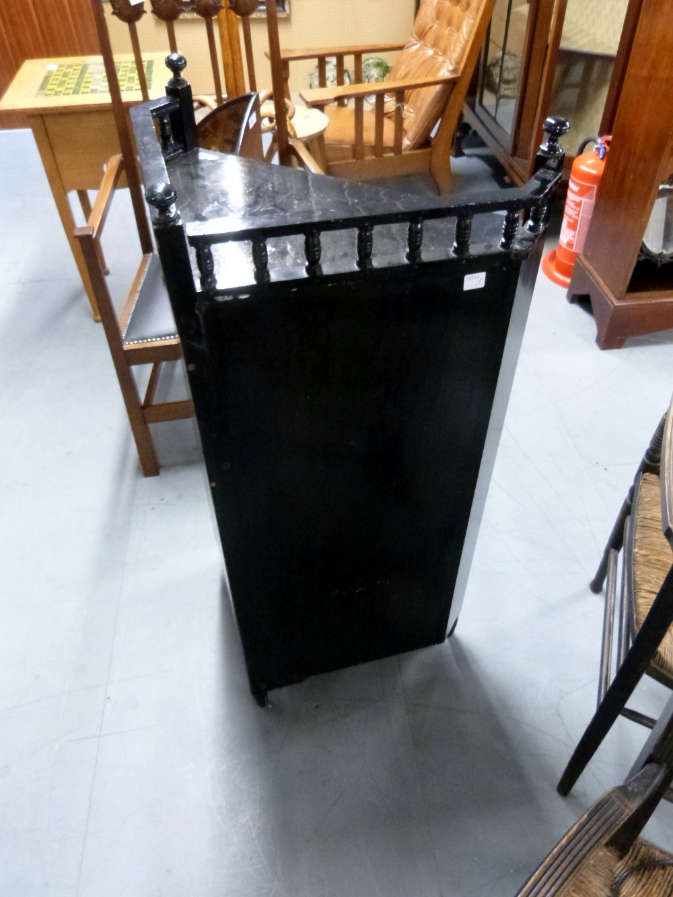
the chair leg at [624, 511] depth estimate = 1.75 m
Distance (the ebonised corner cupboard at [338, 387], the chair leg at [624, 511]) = 0.71 m
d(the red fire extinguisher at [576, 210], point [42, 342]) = 1.69 m
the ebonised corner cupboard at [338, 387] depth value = 1.37 m
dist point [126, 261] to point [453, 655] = 1.88 m
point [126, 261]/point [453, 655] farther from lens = point [126, 261]
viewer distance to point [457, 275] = 1.30 m
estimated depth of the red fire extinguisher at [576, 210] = 2.78 m
